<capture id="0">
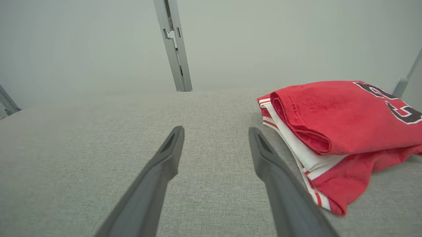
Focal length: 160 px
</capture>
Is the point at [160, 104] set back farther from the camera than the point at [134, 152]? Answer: yep
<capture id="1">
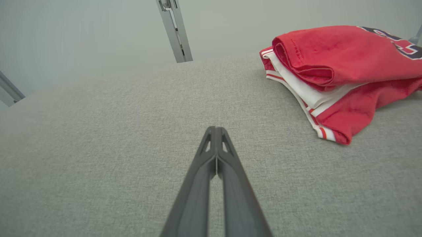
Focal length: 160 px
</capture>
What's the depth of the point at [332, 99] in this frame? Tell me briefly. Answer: 7.1 inches from the camera.
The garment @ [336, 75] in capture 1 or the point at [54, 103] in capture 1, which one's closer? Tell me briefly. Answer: The garment @ [336, 75] in capture 1 is closer to the camera.
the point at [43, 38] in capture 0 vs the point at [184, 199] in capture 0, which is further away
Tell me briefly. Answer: I'd go with the point at [43, 38] in capture 0.
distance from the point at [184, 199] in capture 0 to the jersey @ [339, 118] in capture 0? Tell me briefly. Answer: It's about 8.3 inches.
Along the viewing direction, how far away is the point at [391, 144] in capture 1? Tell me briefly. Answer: Its depth is about 6.2 inches.
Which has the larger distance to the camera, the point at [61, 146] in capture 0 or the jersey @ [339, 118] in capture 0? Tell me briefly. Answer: The more distant is the point at [61, 146] in capture 0.
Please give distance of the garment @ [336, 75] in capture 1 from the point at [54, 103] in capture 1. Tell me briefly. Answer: I'd say 21.9 inches.
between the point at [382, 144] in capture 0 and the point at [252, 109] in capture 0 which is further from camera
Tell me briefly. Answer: My answer is the point at [252, 109] in capture 0.
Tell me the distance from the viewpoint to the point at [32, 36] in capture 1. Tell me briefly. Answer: I'd estimate 27.1 inches.
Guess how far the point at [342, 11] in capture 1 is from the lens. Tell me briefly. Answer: Somewhere near 23.3 inches.
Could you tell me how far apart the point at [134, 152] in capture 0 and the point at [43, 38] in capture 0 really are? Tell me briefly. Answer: They're about 33.1 inches apart.
